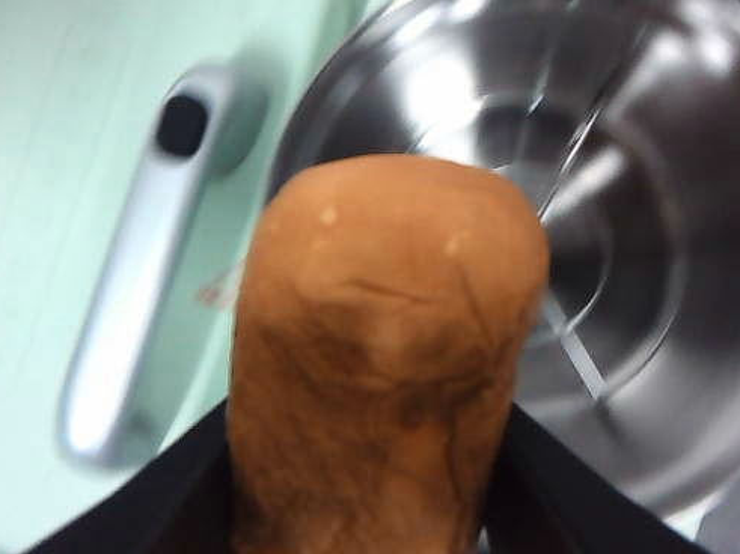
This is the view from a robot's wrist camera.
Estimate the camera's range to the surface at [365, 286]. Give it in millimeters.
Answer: 87mm.
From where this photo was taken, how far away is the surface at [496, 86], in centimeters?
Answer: 22.2cm.
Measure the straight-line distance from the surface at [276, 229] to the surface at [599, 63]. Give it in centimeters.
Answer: 15.5cm.
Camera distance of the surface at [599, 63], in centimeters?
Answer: 20.8cm.
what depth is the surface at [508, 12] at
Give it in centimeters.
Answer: 20.0cm.
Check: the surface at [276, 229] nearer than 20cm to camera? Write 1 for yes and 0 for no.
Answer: 1
